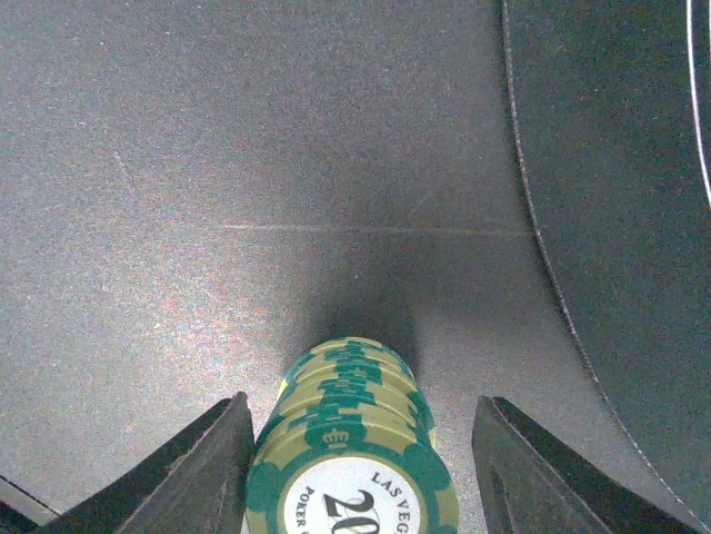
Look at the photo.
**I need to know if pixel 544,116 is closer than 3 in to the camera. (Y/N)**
N

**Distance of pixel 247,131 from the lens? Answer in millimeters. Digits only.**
118

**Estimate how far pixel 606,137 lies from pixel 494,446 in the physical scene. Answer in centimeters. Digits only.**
8.6

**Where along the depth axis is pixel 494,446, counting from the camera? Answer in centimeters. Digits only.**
8.1

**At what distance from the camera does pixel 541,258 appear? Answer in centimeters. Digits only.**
12.2

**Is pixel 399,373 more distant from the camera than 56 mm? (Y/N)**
Y

